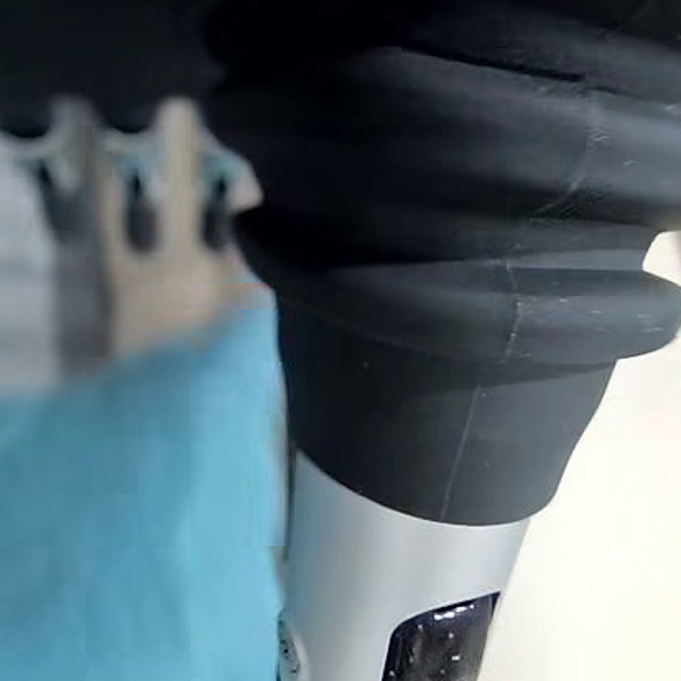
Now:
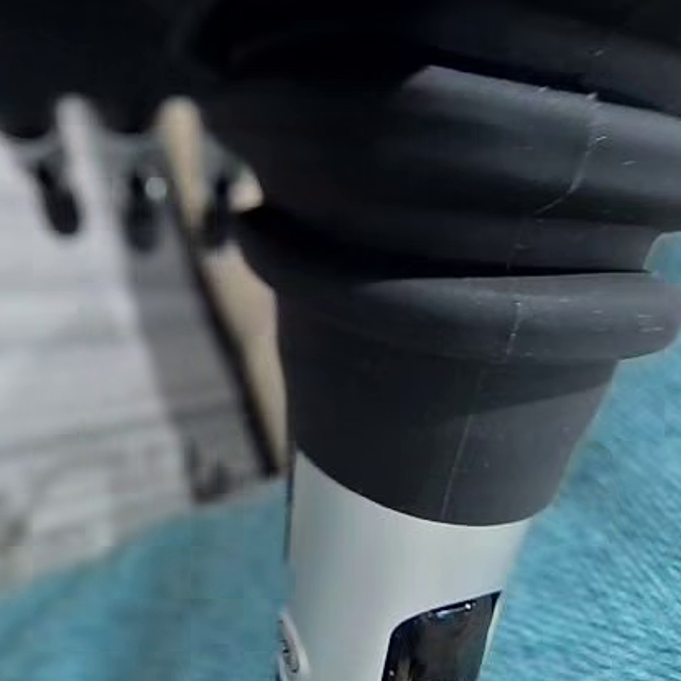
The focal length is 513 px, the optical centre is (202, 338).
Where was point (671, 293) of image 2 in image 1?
on the gripper
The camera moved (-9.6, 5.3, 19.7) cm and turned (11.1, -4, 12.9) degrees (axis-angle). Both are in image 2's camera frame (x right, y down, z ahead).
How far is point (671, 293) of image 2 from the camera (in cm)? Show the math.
In image 1: it moves with the camera, so can't triangulate
Depth by eye ≈ 6.0 cm
